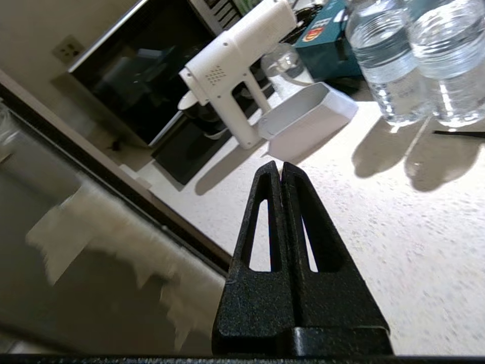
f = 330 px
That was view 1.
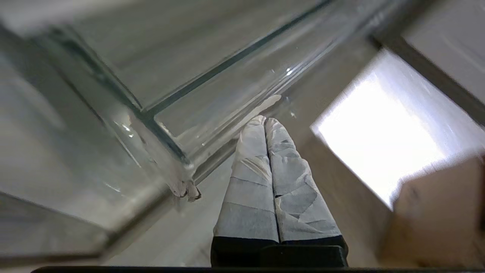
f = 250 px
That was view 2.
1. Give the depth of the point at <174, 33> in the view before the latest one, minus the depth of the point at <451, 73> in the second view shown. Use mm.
522
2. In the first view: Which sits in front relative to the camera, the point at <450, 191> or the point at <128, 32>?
point at <450, 191>
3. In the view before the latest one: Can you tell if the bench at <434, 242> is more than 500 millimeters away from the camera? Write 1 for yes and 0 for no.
0
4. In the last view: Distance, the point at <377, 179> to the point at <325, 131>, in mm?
368
